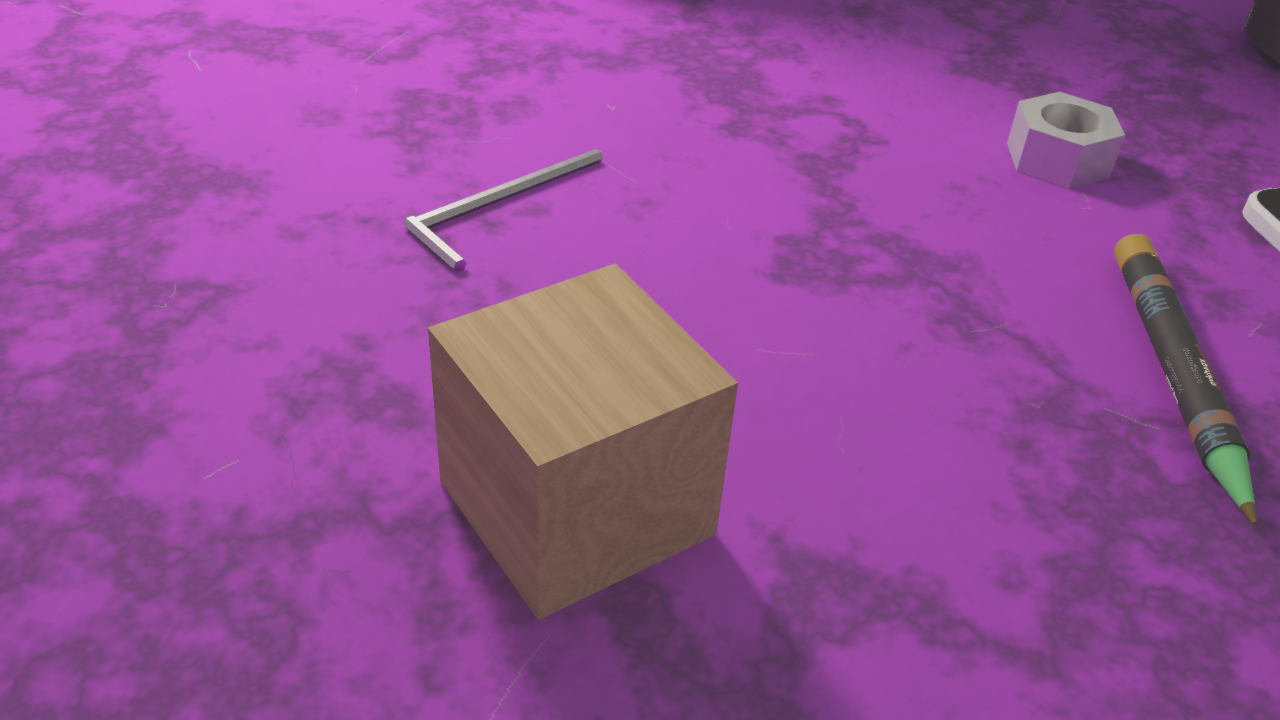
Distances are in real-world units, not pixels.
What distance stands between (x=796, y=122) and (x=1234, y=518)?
0.672 ft

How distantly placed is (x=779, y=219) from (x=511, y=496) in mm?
169

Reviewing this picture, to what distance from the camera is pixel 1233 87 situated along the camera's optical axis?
1.538ft

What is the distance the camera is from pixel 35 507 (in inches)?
10.86

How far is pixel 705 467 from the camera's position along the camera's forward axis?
0.26 metres

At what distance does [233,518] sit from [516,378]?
0.08 meters

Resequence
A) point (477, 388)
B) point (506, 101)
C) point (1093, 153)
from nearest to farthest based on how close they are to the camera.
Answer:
point (477, 388)
point (1093, 153)
point (506, 101)

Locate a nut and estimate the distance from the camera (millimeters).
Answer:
(1062, 148), 398 millimeters

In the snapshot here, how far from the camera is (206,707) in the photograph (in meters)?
0.24

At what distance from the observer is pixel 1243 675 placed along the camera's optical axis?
25.8 centimetres

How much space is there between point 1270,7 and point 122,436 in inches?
17.60

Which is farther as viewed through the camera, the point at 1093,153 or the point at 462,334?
the point at 1093,153

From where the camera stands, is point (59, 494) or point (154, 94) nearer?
point (59, 494)

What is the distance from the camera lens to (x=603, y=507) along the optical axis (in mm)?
248

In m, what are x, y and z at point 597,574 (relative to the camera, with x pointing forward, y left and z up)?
(0.262, 0.009, -0.047)

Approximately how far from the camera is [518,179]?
38.4 cm

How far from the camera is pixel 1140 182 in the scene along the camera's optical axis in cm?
41.1

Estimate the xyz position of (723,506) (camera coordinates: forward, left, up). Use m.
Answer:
(0.288, -0.020, -0.035)

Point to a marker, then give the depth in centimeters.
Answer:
(1187, 370), 31.9 centimeters
